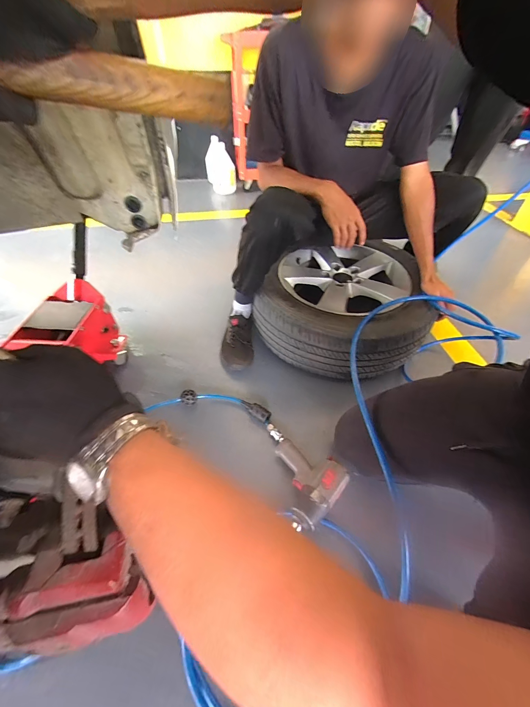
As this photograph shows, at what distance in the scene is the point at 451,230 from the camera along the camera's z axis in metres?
0.84

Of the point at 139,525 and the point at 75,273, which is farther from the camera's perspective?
the point at 75,273

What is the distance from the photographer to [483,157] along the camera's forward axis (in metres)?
1.00

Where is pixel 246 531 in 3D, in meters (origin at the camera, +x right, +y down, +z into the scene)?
(-0.012, 0.117, 0.188)

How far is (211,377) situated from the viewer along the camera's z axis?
3.088ft

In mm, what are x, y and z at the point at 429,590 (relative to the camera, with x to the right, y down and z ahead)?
(336, 486, 585)

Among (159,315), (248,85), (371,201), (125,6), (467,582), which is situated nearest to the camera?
(125,6)

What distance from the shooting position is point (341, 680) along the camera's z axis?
0.15 metres

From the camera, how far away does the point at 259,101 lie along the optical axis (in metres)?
0.71

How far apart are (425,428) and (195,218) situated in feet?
5.34

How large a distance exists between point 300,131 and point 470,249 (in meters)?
1.22

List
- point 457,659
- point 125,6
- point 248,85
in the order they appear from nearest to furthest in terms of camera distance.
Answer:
point 457,659 < point 125,6 < point 248,85

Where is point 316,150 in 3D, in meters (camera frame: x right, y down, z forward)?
(0.149, -0.584, 0.822)

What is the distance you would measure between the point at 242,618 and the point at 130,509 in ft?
0.31

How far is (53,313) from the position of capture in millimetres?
870

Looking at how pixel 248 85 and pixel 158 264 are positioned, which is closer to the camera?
pixel 158 264

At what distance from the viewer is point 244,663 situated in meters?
0.15

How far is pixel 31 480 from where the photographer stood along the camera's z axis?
0.27 metres

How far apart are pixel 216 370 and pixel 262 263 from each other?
1.333ft

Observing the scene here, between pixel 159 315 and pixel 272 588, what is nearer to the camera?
pixel 272 588

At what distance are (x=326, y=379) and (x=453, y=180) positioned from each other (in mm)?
655

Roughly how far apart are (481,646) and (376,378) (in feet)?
2.53

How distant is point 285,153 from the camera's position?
2.671ft
